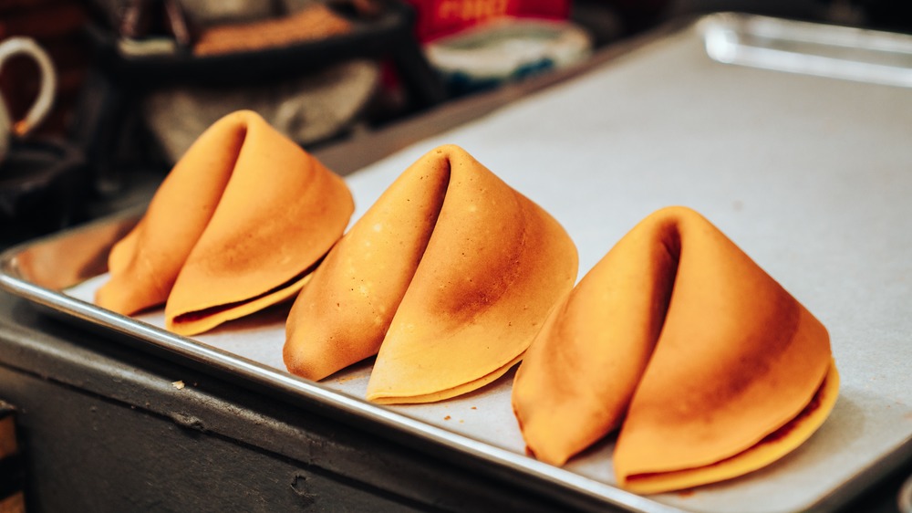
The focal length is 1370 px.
Input: From this vantage point, how far off is the fortune cookie at (677, 361)?
Output: Along the camera's viewing axis, the fortune cookie at (677, 361) is 42.9 centimeters out.
Input: From this vantage point, how far off is the spot at (386, 274)?
Output: Along the camera's viewing axis, the spot at (386, 274) is 49.4 centimeters out.
Input: From this vantage point, how far off is the spot at (438, 181)?
Output: Along the camera's viewing axis, the spot at (438, 181) is 49.7 centimeters out.
Input: From this vantage point, how far off is the spot at (239, 441)?
Output: Along the camera's viewing axis, the spot at (239, 441) is 48.9 centimeters out.
Input: From this vantage point, how far off is the spot at (240, 420)?
Output: Along the camera's viewing axis, the spot at (240, 420) is 48.3 centimeters out.
Input: What's the distance between the fortune cookie at (677, 361) and the spot at (438, 181)?
Output: Taking depth into account, the fortune cookie at (677, 361) and the spot at (438, 181) are 11.8 centimeters apart.
